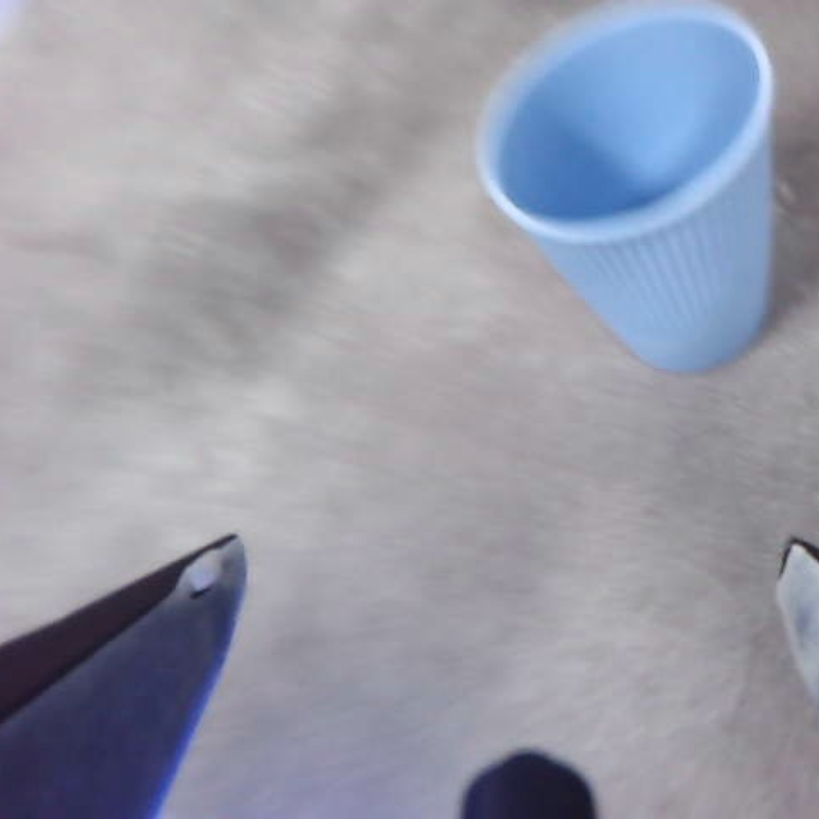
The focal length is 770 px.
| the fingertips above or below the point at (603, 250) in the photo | Below |
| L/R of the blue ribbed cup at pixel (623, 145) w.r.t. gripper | Right |
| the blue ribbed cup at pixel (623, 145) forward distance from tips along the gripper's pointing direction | 16 cm |
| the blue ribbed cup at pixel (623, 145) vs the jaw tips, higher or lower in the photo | Higher |
